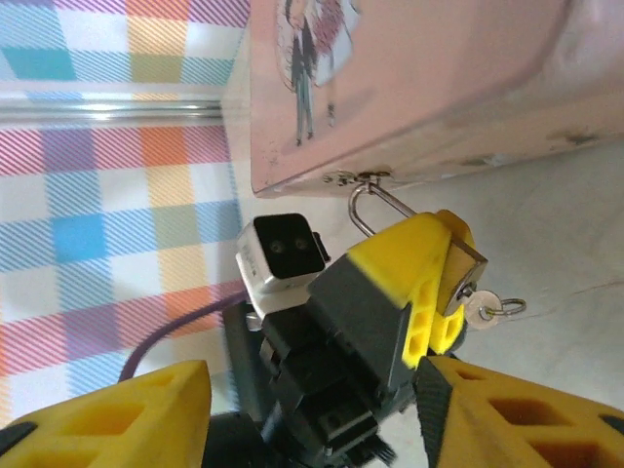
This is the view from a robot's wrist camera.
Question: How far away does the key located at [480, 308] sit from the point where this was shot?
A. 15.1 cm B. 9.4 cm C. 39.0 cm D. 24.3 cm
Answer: A.

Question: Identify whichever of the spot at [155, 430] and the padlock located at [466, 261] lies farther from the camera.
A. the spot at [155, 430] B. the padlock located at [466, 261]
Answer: B.

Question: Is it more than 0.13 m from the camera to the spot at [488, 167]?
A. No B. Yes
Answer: B.

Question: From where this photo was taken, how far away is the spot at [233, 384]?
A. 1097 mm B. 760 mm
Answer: B.

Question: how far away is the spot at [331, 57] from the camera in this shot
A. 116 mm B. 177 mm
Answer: B.

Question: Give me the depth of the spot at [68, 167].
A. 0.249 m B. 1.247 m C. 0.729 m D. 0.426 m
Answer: C.

